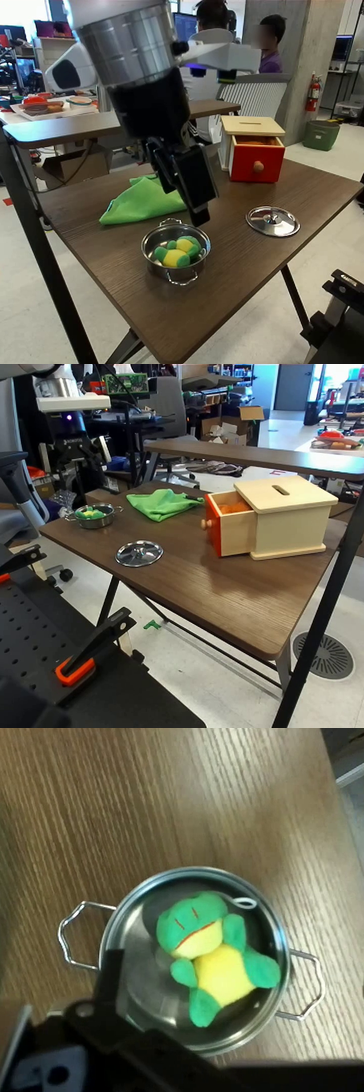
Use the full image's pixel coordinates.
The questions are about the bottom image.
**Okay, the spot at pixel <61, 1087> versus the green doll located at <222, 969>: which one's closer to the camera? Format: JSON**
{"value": "spot at pixel <61, 1087>"}

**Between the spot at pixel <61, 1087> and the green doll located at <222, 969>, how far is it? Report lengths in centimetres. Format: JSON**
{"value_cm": 14.8}

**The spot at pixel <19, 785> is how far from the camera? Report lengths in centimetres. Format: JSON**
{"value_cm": 26.1}

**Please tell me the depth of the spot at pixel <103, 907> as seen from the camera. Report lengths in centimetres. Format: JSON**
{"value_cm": 25.3}

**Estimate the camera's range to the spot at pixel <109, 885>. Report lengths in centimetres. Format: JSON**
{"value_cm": 26.5}

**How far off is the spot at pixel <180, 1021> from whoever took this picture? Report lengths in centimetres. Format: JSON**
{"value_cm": 25.3}

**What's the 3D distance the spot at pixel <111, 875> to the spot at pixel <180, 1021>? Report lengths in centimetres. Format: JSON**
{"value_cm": 9.5}

